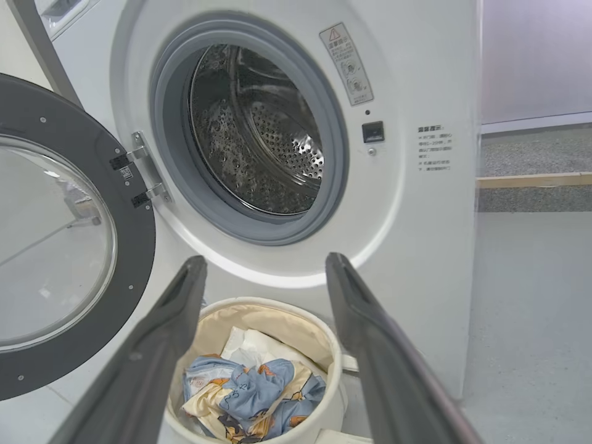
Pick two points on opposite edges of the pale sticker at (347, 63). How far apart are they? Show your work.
True span ≈ 8.1 cm
Endpoints: (330, 26), (365, 102)
Span in pixels = √((365 - 330)² + (102 - 26)²) = 84 px
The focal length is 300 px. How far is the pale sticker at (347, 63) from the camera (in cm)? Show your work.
Distance from the camera = focal length · true span / span in pixels = 300 · 8.1 / 84 = 28.9 cm
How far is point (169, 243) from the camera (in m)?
0.651
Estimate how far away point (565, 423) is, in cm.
41.7
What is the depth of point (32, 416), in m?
0.708
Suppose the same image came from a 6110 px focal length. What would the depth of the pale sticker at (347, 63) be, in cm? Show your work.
Distance from the camera = focal length · true span / span in pixels = 6110 · 8.1 / 84 = 589.2 cm
